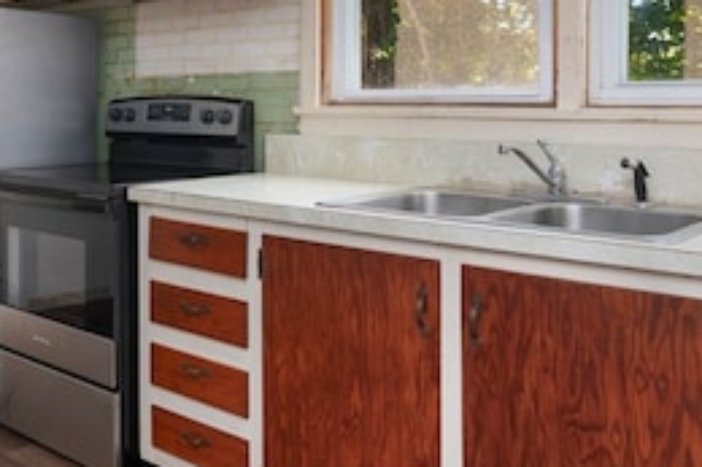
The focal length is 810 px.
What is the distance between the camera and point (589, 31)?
7.89 feet

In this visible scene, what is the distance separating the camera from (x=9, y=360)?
2.89m

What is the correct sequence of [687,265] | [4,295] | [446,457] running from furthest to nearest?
[4,295] → [446,457] → [687,265]

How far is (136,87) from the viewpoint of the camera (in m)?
3.42

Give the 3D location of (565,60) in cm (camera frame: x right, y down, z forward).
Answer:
(60, -50, 242)

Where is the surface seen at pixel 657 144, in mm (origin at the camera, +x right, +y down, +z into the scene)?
(779, -247, 2277)

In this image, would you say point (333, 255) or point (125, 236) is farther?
point (125, 236)

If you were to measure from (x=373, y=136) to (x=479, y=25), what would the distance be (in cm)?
49

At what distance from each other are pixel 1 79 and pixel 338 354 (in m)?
1.84

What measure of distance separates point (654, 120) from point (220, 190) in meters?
1.20

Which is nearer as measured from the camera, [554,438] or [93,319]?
[554,438]

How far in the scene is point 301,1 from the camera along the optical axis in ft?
9.50

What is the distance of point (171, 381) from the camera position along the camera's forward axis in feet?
8.15

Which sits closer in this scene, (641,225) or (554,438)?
(554,438)

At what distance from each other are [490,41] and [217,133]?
1061 mm

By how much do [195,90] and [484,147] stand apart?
1296mm

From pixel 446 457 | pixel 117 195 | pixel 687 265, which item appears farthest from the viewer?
pixel 117 195

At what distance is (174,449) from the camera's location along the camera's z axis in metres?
2.51

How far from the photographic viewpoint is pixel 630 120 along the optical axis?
231 cm

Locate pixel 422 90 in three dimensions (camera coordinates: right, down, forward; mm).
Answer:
(227, -489, 2776)

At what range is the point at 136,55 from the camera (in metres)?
3.40

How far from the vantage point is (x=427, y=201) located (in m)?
2.50

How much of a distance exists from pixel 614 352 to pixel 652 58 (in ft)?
3.36
